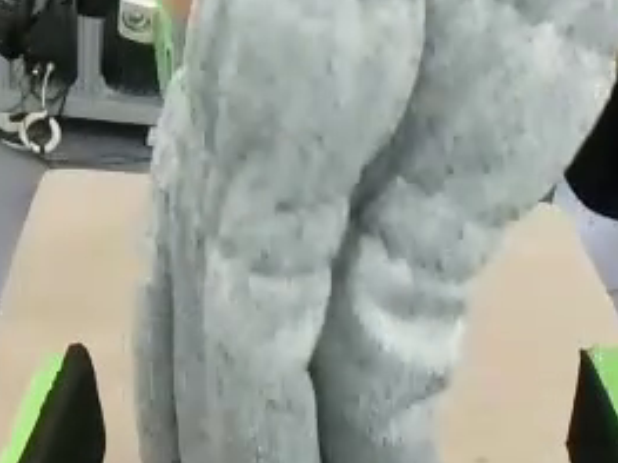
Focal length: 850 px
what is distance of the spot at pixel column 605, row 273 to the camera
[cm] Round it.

about 228 cm

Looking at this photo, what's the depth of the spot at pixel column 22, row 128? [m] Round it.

about 2.48 m

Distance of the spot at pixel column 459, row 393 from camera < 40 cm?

nope

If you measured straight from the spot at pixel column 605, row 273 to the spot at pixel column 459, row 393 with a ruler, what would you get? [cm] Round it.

about 171 cm

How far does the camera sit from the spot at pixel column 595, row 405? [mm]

about 124 mm

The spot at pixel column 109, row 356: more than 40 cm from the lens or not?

yep

